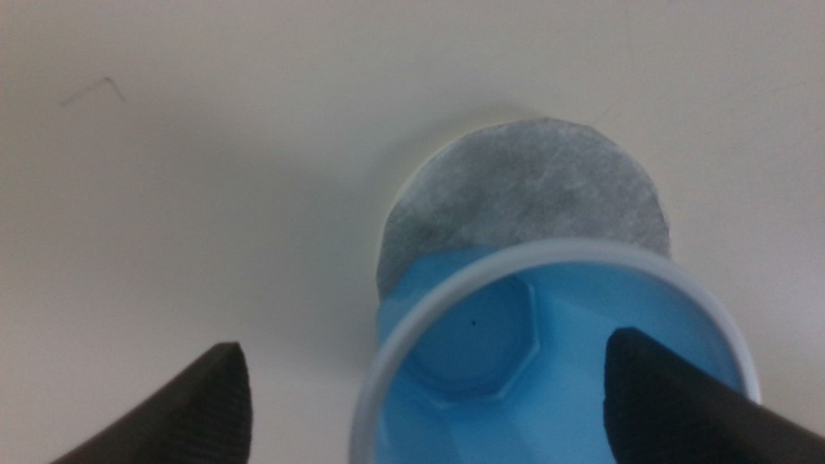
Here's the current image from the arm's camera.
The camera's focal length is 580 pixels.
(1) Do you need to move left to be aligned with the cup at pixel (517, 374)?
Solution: no
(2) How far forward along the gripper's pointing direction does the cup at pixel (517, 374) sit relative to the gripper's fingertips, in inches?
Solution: The cup at pixel (517, 374) is 2.4 inches ahead.
